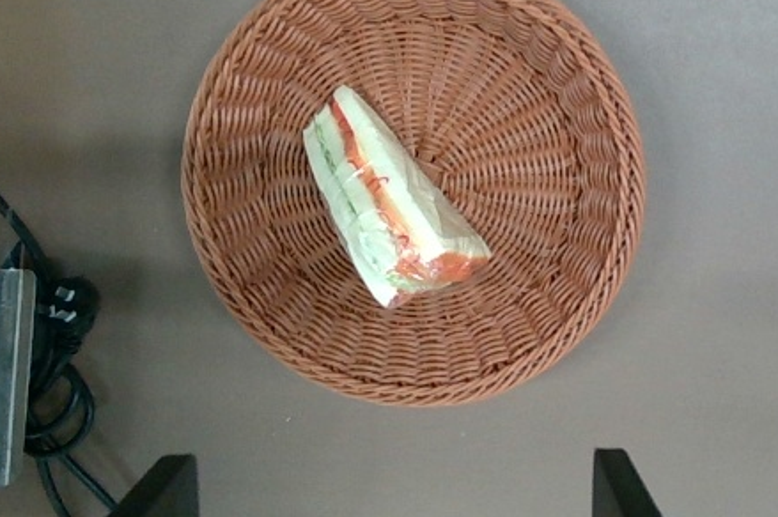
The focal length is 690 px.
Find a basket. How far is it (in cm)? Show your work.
Location: (490, 80)
Edges: (183, 177), (644, 177)
Apparent span = 644 - 183 = 461 px
Physical span ~ 29.3 cm
Depth = focal length * physical span / apparent span = 690 * 29.3 / 461 = 43.9 cm
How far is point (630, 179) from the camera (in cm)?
43.4
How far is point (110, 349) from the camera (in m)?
0.519
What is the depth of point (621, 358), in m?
0.509
